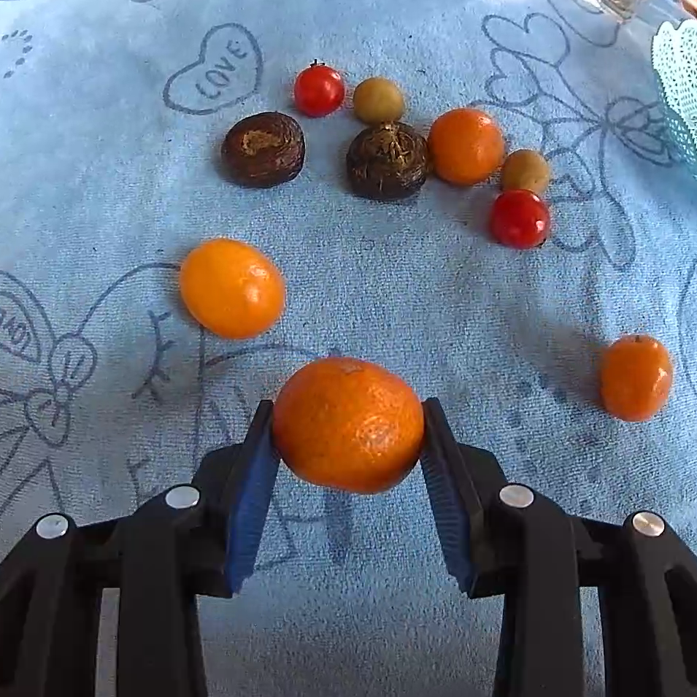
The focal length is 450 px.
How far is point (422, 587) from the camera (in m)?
0.148
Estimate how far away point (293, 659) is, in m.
0.134
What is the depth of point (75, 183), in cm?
19.9
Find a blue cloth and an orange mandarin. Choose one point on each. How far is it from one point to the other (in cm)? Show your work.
Blue cloth: pixel (62, 181), depth ≈ 20.0 cm
Orange mandarin: pixel (348, 425), depth ≈ 9.4 cm
Difference across the image ≈ 17.8 cm
Depth difference = 20.0 − 9.4 = 10.6 cm
Straight-line distance = √(difference across the image² + depth difference²) = √(17.8² + 10.6²) = 20.7 cm
